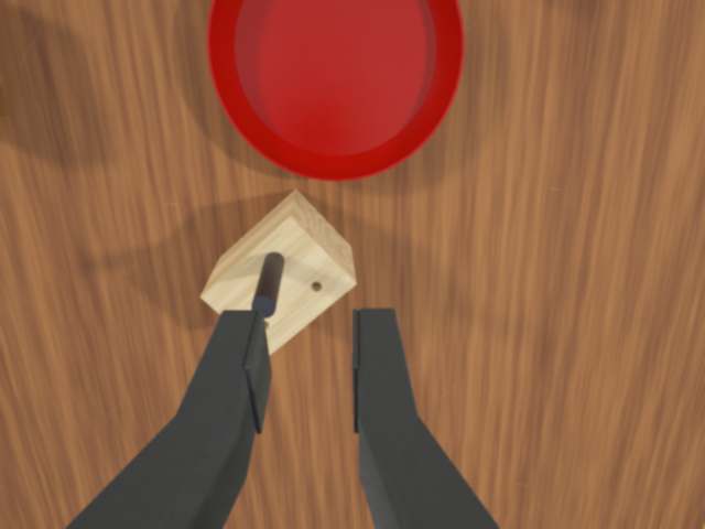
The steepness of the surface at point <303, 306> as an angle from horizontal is 0 degrees.
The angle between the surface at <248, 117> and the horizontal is 54 degrees.
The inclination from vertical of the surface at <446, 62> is 35 degrees.
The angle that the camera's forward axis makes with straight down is 22 degrees.
